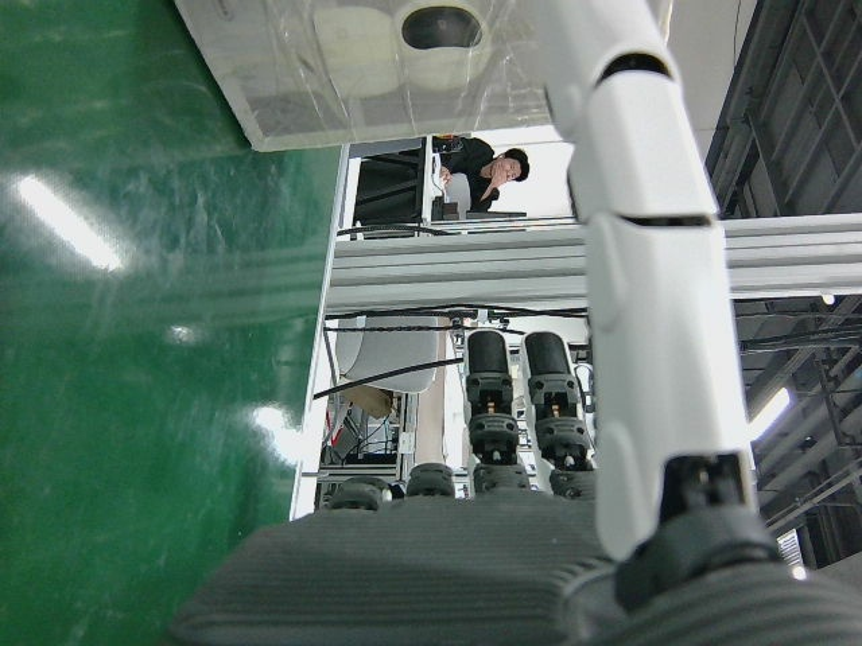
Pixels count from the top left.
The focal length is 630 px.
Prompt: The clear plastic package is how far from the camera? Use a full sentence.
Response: From the viewpoint of this photo, the clear plastic package is 8.5 inches away.

